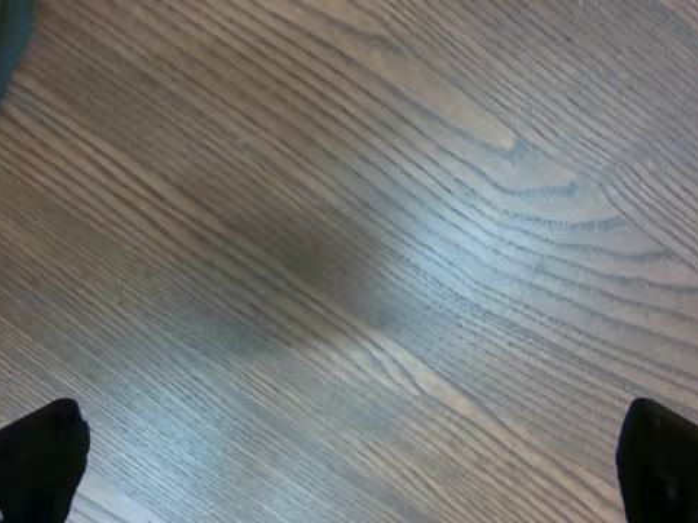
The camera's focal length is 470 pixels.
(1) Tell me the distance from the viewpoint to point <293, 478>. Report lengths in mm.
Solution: roughly 263mm
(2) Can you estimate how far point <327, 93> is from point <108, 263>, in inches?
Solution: roughly 5.7in
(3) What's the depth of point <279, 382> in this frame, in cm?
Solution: roughly 25.5cm
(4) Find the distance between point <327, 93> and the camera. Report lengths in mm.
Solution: roughly 235mm
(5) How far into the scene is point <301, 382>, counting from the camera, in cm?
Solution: roughly 25.5cm
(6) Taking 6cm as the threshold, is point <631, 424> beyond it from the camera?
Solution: yes
